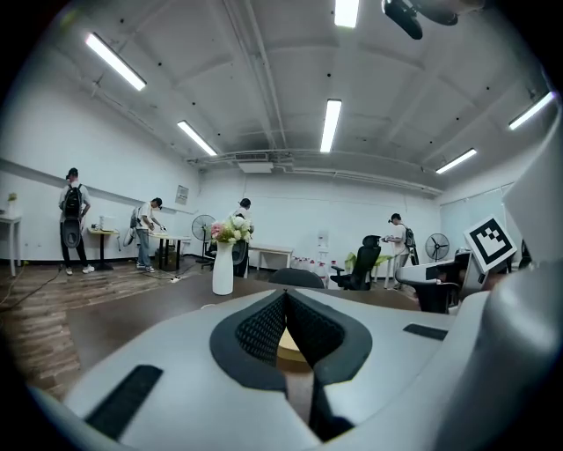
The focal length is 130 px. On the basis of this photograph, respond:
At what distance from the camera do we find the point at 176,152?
2754 millimetres

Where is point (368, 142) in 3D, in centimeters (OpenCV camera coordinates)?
(223.1, -210.2, 274.4)

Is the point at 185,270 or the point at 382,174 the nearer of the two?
the point at 185,270

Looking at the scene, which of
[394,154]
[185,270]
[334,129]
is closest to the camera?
[334,129]

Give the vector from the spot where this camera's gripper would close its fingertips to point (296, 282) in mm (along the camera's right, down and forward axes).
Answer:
(108, 383, 830)

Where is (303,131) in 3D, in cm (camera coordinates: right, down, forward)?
(52.3, -213.9, 269.9)

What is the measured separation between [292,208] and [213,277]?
3.069m

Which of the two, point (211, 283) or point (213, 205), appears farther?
point (213, 205)

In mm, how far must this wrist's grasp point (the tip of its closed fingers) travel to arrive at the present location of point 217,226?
463

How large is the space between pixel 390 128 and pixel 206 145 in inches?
160.51

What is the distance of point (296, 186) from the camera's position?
3.543 m

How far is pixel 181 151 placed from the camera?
109.26 inches

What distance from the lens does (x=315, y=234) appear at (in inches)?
128.44

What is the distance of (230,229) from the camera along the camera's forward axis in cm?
50.7

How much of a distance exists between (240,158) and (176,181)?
1906 mm

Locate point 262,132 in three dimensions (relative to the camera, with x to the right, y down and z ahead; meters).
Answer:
(-0.419, -2.046, 2.620)

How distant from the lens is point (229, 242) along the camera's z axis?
53.4cm

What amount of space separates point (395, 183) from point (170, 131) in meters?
5.732

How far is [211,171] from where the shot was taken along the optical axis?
12.931 feet

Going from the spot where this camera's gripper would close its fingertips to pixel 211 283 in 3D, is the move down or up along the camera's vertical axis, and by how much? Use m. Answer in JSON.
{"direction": "down", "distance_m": 0.250}

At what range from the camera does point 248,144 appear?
123.37 inches

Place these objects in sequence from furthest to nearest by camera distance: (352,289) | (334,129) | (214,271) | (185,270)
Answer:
(185,270), (334,129), (352,289), (214,271)

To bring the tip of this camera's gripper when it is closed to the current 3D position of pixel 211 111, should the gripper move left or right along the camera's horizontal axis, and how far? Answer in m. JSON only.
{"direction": "left", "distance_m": 1.409}

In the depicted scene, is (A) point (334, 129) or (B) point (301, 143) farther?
(B) point (301, 143)

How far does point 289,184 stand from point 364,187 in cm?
209.3

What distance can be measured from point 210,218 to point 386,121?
5001mm

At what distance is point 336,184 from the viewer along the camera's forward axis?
3386 millimetres
